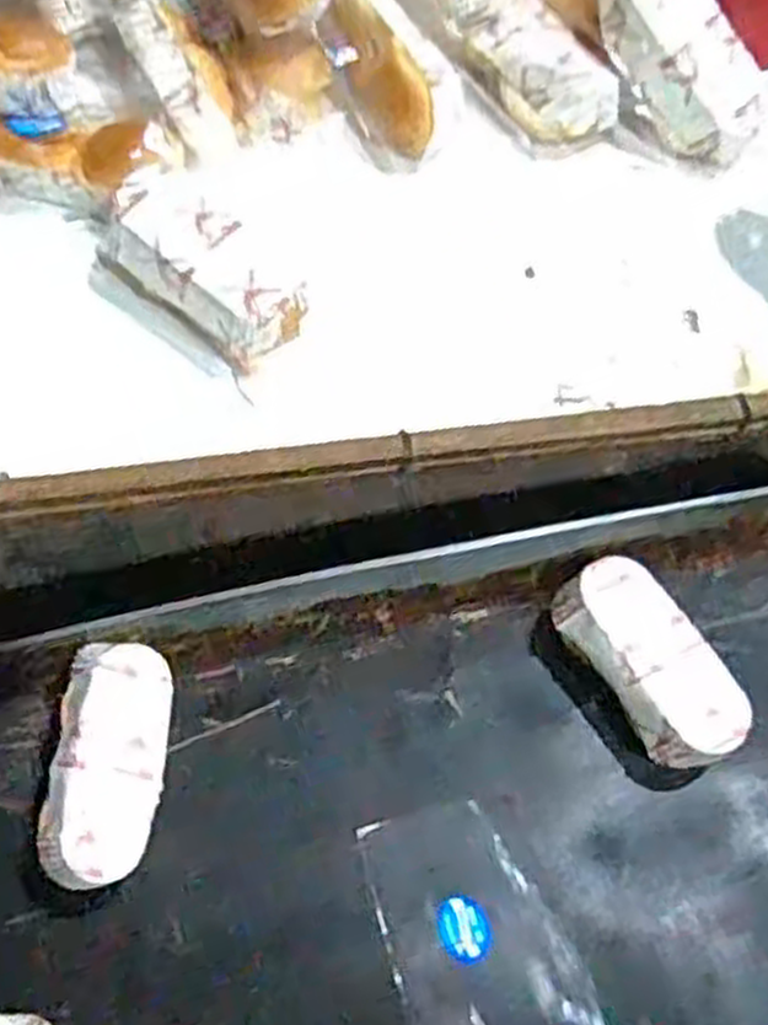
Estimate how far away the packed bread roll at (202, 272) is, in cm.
60.9
